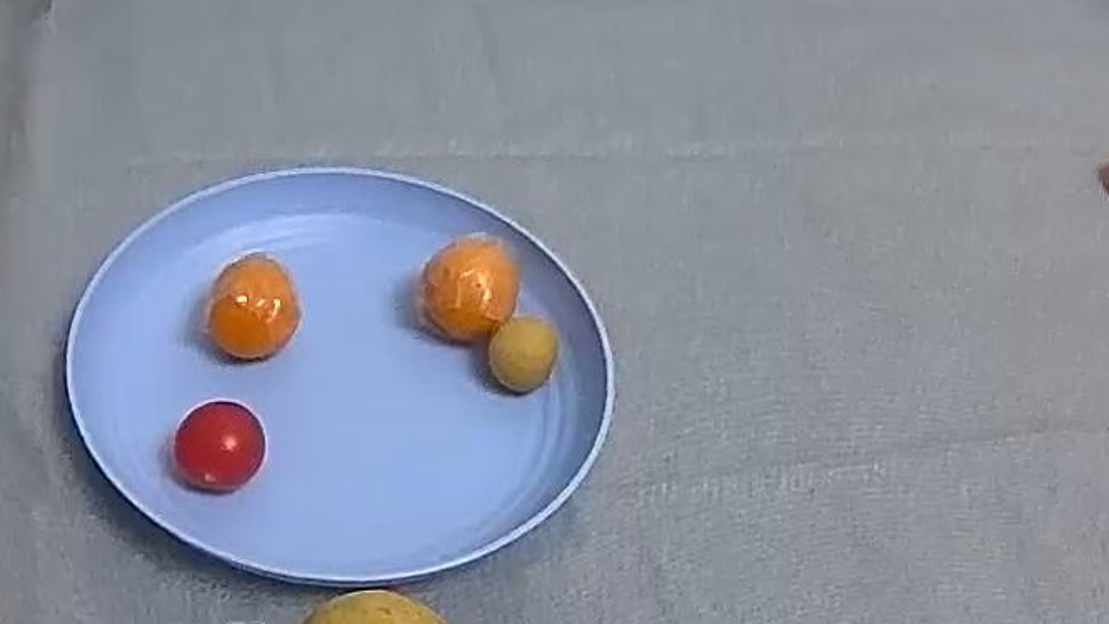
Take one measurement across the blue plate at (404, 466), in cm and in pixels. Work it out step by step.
Physical size: about 20.1 cm
Opposite edges: (67, 377), (611, 377)
Apparent size = 611 - 67 = 544 px
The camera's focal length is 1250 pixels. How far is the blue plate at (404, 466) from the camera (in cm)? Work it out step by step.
Distance = focal length * physical size / apparent size = 1250 * 20.1 / 544 = 46.2 cm
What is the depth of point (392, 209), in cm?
52.0
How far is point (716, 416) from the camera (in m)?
0.480
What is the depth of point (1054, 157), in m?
0.605
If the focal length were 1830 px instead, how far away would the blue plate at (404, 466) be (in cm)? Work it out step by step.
Distance = focal length * physical size / apparent size = 1830 * 20.1 / 544 = 67.6 cm
